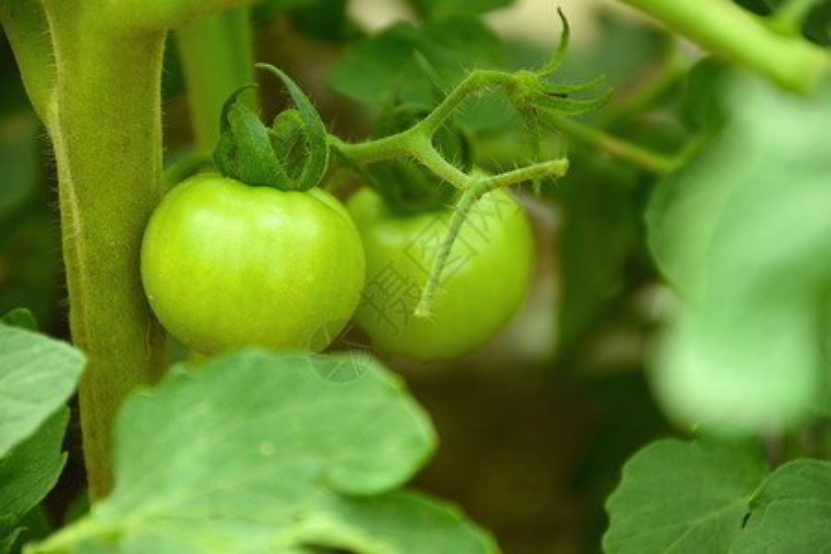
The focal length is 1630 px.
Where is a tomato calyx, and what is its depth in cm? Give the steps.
Location: (272, 144)
Endpoints: (220, 130), (327, 156)
Span in the image = √((327 - 220)² + (156 - 130)²) = 110 px
Actual span ≈ 3.0 cm
Depth = focal length × actual span / span in the image = 1630 × 3.0 / 110 = 44.5 cm
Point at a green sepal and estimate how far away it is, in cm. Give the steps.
Location: (311, 133)
Endpoints: (272, 65), (320, 180)
Span in the image = √((320 - 272)² + (180 - 65)²) = 125 px
Actual span ≈ 3.3 cm
Depth = focal length × actual span / span in the image = 1630 × 3.3 / 125 = 43.0 cm
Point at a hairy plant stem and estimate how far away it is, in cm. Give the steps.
Location: (444, 168)
Endpoints: (418, 316), (469, 74)
Span in the image = √((469 - 418)² + (316 - 74)²) = 247 px
Actual span ≈ 6.6 cm
Depth = focal length × actual span / span in the image = 1630 × 6.6 / 247 = 43.6 cm
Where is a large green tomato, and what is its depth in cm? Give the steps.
Location: (252, 266)
Endpoints: (143, 253), (362, 277)
Span in the image = √((362 - 143)² + (277 - 253)²) = 220 px
Actual span ≈ 5.9 cm
Depth = focal length × actual span / span in the image = 1630 × 5.9 / 220 = 43.7 cm
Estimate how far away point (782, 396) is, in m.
0.296
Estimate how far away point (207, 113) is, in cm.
56.4
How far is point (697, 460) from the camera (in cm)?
50.5
